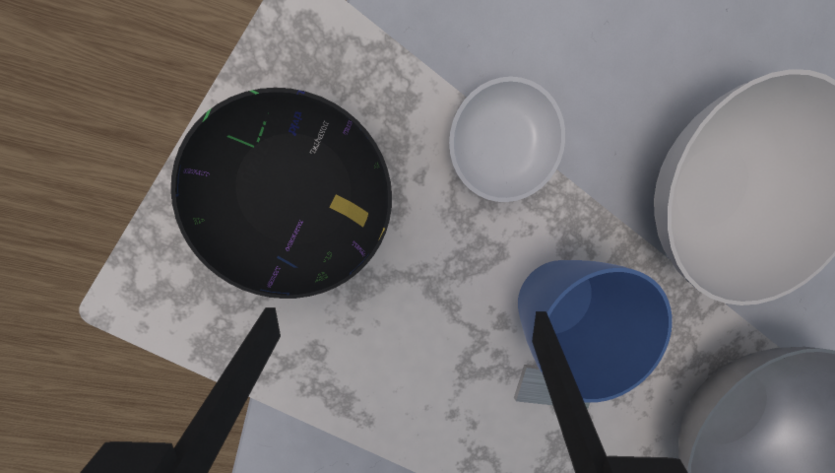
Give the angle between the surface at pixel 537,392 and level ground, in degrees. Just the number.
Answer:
0
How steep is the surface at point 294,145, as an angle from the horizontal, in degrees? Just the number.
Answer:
0
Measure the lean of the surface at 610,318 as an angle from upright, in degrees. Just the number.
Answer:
16
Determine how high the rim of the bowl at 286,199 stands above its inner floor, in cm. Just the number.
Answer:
4
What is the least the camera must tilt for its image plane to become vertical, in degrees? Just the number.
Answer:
73
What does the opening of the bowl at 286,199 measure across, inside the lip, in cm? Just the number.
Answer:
11
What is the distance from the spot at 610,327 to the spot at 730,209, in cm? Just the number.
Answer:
14
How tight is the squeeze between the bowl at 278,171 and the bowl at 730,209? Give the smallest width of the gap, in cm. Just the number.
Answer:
18
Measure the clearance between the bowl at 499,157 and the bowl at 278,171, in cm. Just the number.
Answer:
5
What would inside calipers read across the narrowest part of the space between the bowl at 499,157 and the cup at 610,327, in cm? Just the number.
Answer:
5
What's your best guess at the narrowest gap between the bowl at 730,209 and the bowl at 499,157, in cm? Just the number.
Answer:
7
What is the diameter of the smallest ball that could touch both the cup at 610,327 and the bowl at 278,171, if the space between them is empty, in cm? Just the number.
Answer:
11
